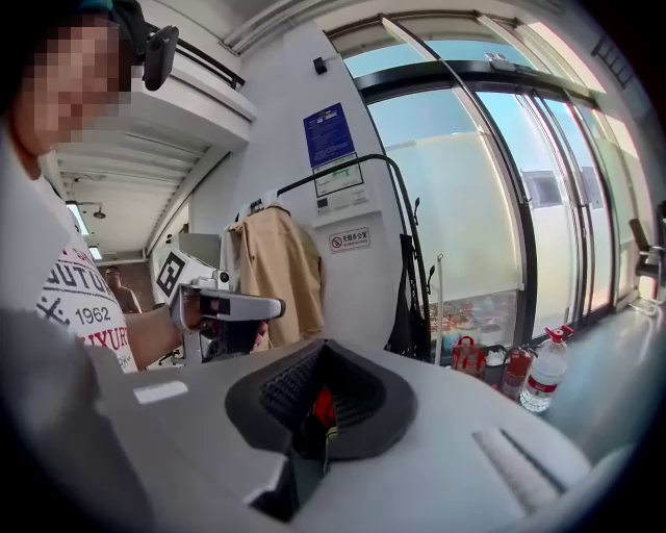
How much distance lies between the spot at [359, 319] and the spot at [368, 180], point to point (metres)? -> It's about 0.821 metres.
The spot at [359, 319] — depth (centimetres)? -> The depth is 93.7 centimetres.
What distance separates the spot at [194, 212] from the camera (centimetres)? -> About 173.1 centimetres.
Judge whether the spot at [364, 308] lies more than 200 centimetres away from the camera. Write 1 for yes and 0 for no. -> 0
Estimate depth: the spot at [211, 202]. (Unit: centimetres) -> It's about 149.4 centimetres away.
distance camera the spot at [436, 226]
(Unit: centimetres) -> Close to 100.3 centimetres.
